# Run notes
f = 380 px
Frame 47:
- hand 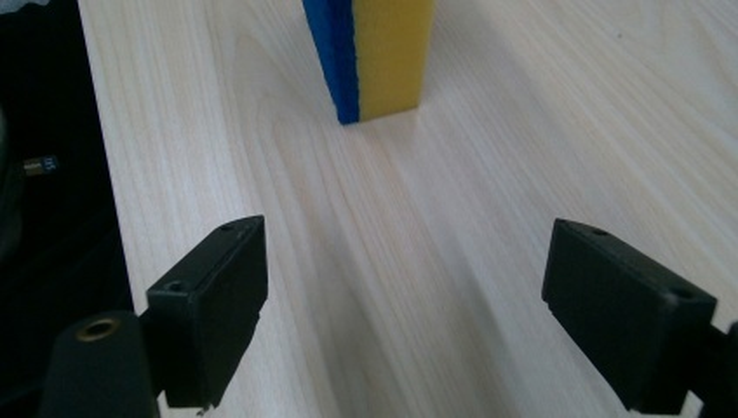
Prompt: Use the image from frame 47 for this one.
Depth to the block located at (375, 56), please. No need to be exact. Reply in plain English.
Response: Approximately 12 centimeters.

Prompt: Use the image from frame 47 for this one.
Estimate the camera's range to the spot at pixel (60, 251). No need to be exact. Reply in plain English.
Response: Roughly 24 centimeters.

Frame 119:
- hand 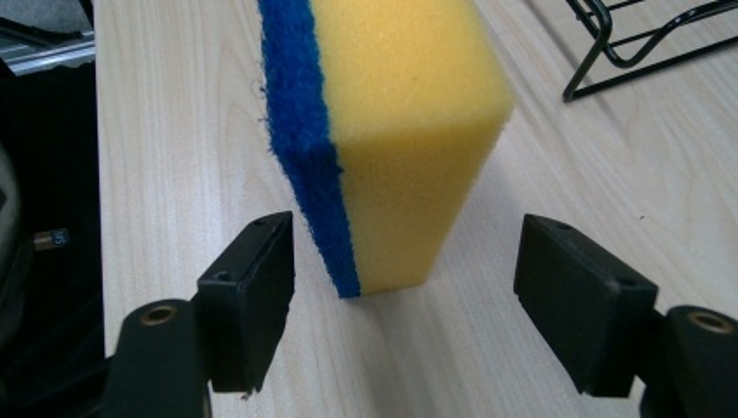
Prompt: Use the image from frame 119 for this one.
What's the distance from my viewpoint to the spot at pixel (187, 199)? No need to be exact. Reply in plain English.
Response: 17 centimeters, roughly.

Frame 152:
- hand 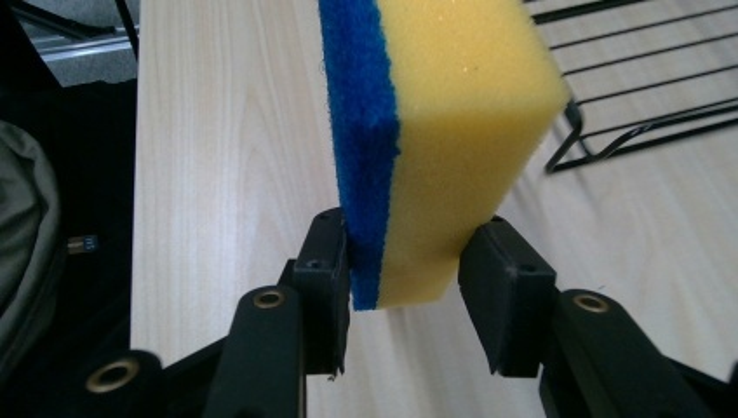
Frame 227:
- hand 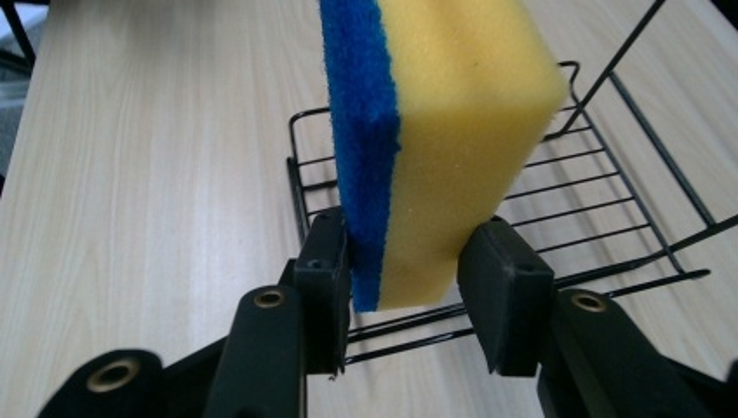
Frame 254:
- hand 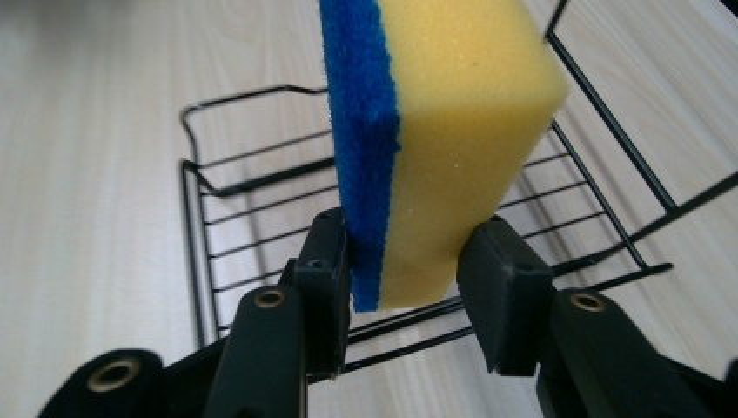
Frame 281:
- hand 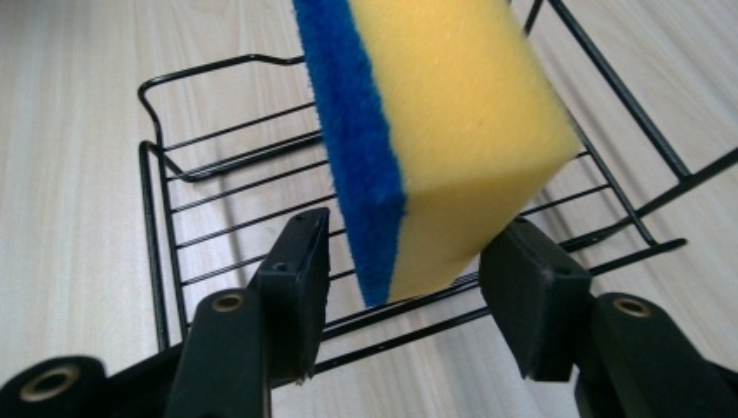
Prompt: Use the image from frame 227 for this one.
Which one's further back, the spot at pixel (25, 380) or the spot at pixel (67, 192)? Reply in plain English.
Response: It would be the spot at pixel (67, 192).

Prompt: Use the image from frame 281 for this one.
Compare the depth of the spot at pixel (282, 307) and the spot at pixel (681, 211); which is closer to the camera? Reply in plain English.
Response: The spot at pixel (282, 307) is closer.

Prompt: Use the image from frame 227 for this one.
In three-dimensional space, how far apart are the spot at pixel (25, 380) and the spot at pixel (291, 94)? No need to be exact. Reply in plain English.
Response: Around 25 centimeters, point to point.

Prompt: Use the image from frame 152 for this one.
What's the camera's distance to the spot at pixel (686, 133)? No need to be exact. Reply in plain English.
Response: 21 centimeters from the camera.

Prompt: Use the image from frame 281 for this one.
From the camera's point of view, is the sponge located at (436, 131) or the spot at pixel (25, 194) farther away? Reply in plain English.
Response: Looks like the spot at pixel (25, 194).

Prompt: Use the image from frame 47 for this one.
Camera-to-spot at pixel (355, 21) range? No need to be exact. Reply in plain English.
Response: I'd say 11 centimeters.

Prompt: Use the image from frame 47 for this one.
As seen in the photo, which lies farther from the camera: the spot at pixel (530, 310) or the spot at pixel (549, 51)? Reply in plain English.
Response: the spot at pixel (549, 51)

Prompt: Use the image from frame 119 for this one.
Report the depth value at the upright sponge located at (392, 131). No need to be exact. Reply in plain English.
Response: It's roughly 5 centimeters from the lens.

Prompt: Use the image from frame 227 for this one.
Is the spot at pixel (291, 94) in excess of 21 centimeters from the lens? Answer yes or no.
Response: Yes.

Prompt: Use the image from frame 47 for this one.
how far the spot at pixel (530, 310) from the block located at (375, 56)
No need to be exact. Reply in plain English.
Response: I'd say 10 centimeters.

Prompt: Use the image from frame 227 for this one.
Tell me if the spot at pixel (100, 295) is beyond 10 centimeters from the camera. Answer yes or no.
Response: Yes.

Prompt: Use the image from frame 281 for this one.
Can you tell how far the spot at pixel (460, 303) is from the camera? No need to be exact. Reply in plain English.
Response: Roughly 18 centimeters.

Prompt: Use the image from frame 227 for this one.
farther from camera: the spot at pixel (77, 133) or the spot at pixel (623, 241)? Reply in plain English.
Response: The spot at pixel (77, 133), by depth.

